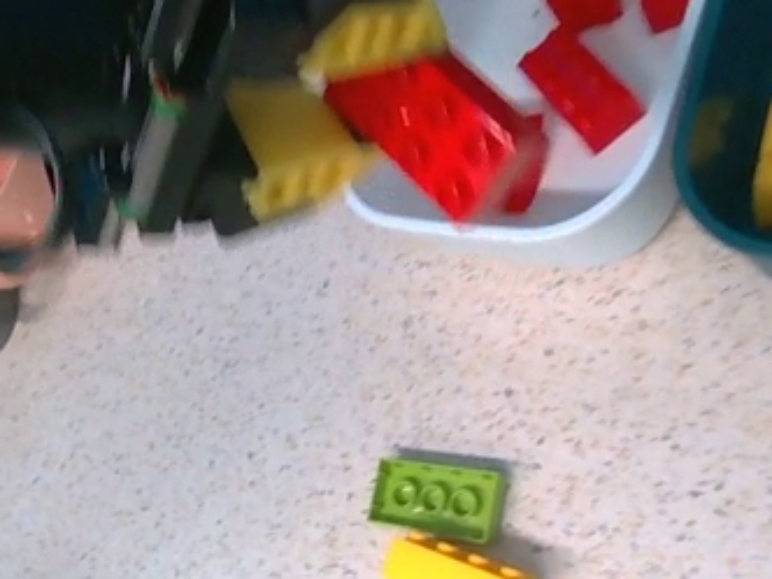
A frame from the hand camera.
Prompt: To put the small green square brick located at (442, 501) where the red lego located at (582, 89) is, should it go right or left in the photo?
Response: Right

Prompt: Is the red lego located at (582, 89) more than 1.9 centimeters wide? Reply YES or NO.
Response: YES

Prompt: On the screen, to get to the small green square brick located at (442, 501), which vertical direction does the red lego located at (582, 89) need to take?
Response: Down

